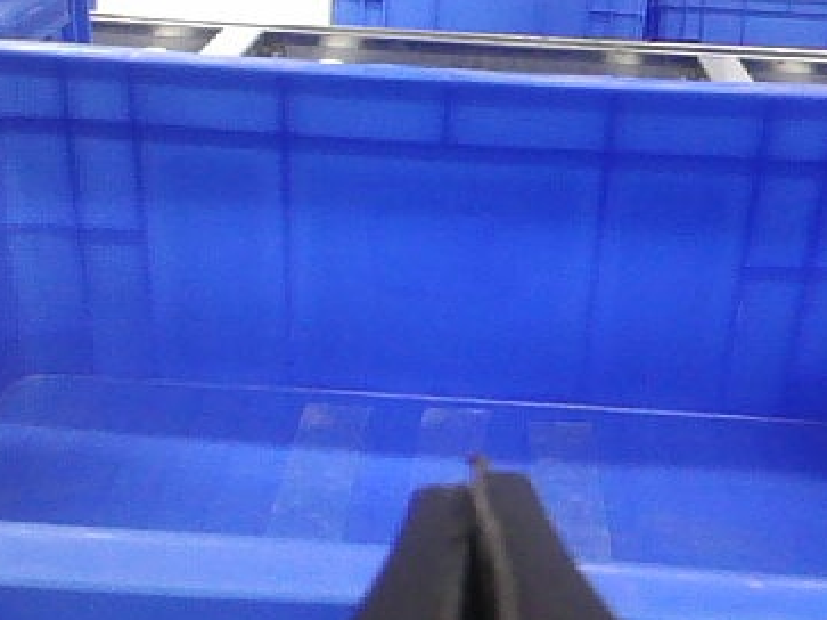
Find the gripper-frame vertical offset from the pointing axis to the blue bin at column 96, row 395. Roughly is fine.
17 cm down.
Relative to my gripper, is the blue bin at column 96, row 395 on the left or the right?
Left.
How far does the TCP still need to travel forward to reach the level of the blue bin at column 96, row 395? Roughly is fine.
36 cm.
